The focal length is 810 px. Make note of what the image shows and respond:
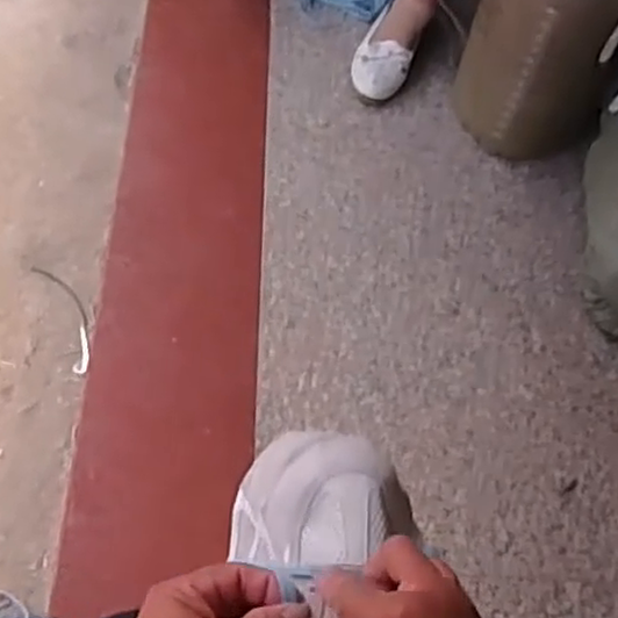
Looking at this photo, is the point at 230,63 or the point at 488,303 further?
the point at 230,63

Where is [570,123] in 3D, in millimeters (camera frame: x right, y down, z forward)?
(383, -268, 1222)

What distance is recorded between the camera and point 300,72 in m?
1.340

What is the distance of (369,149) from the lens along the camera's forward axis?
1.263 m

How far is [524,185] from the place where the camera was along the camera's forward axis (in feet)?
4.103

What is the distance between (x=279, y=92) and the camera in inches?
51.77

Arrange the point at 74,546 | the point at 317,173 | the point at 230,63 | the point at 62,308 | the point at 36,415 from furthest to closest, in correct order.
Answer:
1. the point at 230,63
2. the point at 317,173
3. the point at 62,308
4. the point at 36,415
5. the point at 74,546

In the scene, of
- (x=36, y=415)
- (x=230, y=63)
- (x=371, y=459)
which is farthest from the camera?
(x=230, y=63)

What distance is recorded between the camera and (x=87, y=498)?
0.903 meters

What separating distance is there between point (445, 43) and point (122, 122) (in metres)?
0.521

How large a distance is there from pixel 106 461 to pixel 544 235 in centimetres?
70.7

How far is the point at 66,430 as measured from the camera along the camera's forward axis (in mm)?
964

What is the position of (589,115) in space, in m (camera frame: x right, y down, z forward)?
(0.402, -0.274, 1.201)

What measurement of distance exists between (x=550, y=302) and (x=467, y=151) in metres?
0.285

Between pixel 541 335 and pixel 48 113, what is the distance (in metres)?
0.815

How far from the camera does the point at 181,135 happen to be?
125.3cm

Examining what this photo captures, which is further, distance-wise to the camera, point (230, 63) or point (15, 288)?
point (230, 63)

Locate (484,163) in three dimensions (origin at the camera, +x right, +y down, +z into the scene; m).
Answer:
(0.267, -0.219, 1.263)

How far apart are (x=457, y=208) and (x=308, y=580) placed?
0.863m

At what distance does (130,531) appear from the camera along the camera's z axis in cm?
90.0

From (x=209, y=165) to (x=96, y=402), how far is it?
1.427 feet

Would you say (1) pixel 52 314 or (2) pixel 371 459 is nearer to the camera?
(2) pixel 371 459

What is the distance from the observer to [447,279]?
1.143 metres
